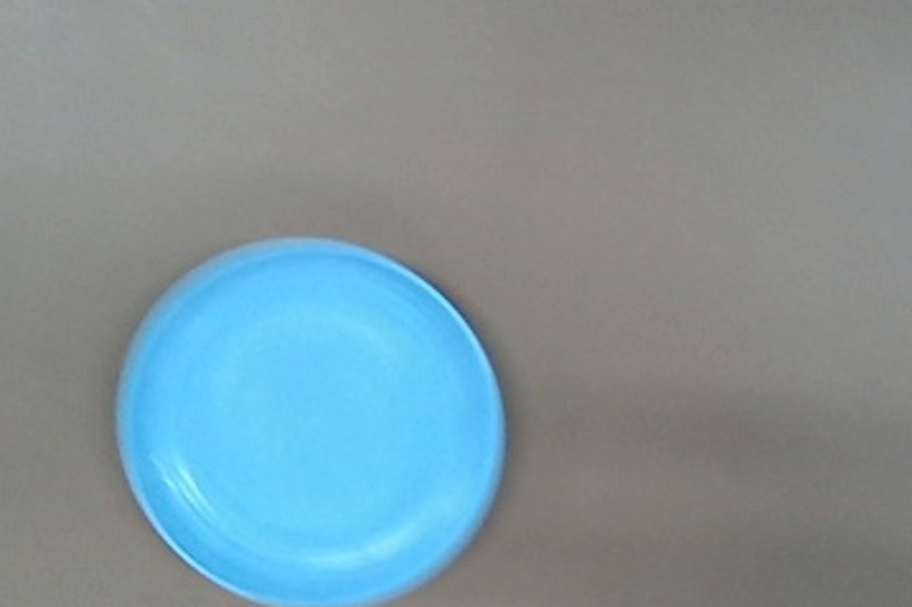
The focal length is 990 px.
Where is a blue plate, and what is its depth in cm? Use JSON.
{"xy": [313, 435], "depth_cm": 52.8}
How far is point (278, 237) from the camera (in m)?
0.518
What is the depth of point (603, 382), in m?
0.533
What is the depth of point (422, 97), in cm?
50.7
